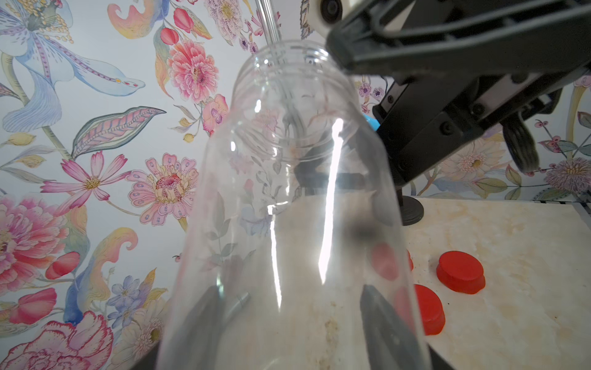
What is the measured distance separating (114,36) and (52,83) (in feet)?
0.418

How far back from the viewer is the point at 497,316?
0.333 metres

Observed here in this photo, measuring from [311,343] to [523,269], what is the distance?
44.0 centimetres

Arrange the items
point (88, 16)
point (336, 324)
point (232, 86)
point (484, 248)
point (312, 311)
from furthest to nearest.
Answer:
point (232, 86)
point (484, 248)
point (88, 16)
point (336, 324)
point (312, 311)

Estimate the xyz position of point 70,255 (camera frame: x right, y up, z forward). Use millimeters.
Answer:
(-343, -108, 318)

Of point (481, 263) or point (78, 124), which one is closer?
point (78, 124)

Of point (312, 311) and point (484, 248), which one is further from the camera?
point (484, 248)

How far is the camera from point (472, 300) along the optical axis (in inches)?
14.28

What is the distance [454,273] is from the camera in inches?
14.95

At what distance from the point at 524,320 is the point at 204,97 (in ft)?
2.356

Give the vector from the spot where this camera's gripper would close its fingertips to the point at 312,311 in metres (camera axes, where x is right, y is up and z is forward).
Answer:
(0.017, -0.051, 0.076)

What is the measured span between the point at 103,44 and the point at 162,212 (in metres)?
0.294

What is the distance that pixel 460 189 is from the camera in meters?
0.620

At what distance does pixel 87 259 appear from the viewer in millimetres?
334

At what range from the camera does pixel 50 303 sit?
302mm

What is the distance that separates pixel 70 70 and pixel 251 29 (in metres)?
0.473

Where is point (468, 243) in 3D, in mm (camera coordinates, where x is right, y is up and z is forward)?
(384, -130, 453)

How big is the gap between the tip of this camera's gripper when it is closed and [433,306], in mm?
374

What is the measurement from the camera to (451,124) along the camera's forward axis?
0.348 feet

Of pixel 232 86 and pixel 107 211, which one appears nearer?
pixel 107 211

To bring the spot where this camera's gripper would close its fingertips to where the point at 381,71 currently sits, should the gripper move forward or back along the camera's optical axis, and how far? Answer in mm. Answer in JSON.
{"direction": "back", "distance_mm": 45}

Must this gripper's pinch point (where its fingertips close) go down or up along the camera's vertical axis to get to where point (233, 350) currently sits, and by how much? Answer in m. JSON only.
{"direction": "down", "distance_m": 0.019}

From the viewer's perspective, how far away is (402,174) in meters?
0.146

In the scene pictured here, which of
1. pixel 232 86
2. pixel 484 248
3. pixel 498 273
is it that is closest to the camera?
pixel 498 273

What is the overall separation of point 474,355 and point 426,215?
0.308 meters

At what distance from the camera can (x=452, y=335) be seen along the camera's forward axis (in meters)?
0.330

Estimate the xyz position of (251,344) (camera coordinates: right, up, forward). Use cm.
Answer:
(-1.3, -4.6, 6.2)
